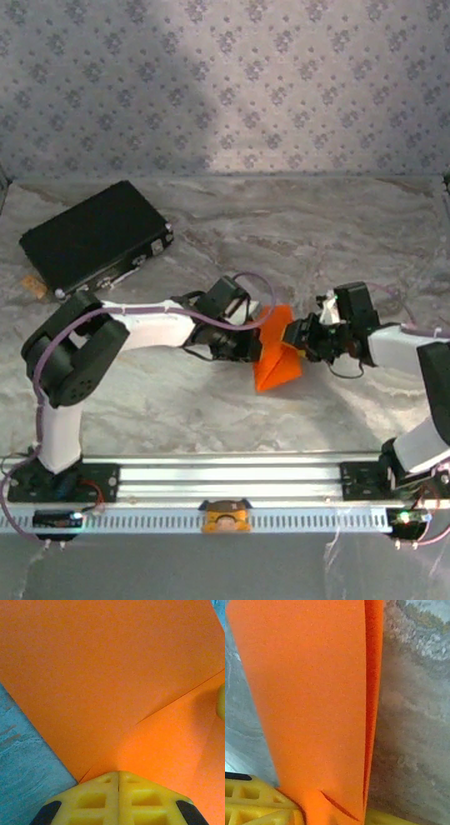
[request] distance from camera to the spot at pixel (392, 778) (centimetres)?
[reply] 9.6 centimetres.
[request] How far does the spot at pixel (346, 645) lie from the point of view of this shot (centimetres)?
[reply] 9.5 centimetres.
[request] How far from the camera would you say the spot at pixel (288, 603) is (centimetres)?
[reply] 11.2 centimetres.
